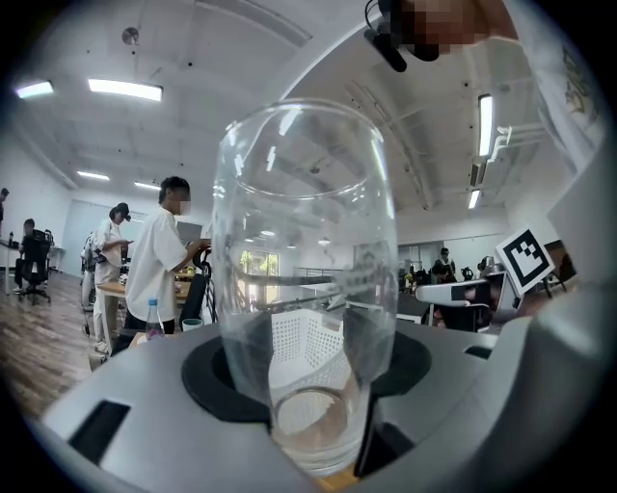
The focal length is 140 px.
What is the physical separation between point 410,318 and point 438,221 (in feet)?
17.16

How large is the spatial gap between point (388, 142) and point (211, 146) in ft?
12.11

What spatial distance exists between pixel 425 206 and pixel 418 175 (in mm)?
2212

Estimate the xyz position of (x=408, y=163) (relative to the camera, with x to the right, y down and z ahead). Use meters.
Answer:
(2.155, -1.724, 2.502)

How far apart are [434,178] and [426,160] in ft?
3.16

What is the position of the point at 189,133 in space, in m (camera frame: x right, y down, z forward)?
(-2.413, -2.274, 2.049)

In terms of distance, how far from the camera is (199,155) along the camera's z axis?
8.903ft

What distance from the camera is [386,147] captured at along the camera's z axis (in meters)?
2.36

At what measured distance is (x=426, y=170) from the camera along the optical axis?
268.0cm

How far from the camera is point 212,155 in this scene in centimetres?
280.8

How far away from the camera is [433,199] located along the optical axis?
13.041 feet

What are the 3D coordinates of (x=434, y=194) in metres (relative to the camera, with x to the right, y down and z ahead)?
(4.123, -1.589, 3.704)

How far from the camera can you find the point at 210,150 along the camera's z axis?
2.65m

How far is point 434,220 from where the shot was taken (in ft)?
14.29

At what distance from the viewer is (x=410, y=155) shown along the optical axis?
90.39 inches

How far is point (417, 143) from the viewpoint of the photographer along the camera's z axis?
2.00 m
